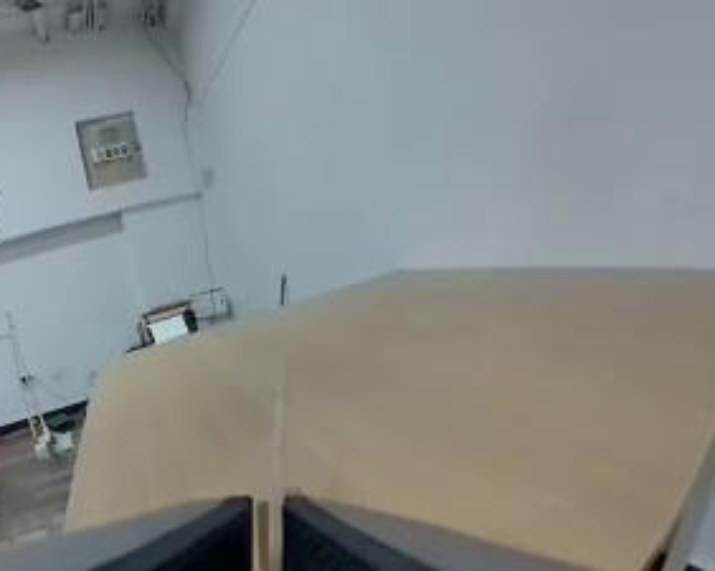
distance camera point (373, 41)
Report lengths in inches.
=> 43.8 in
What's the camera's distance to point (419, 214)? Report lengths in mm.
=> 1193 mm
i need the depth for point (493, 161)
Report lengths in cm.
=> 94.5 cm
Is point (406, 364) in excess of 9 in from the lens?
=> Yes
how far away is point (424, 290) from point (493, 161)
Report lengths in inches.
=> 14.3 in
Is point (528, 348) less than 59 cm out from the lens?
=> Yes
